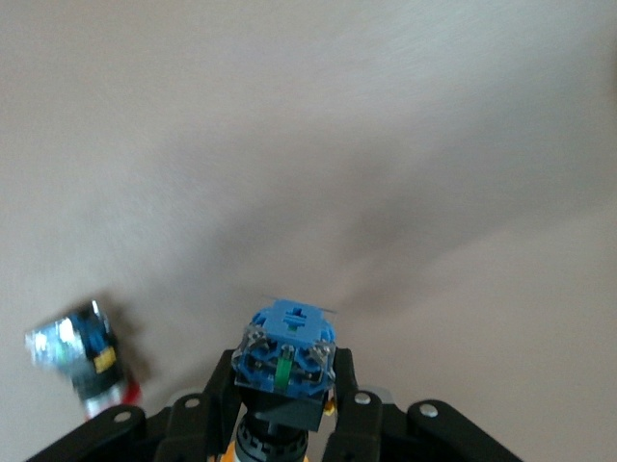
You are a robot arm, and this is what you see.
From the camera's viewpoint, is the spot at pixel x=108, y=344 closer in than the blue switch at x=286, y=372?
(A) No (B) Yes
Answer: A
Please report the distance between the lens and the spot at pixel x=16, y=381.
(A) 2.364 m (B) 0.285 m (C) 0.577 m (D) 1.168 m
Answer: B
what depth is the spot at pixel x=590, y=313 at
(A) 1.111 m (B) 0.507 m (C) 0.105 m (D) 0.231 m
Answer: D
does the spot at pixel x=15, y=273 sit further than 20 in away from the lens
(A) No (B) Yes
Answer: A
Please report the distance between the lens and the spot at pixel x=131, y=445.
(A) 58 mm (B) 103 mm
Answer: B
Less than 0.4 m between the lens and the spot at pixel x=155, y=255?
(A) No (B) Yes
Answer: B
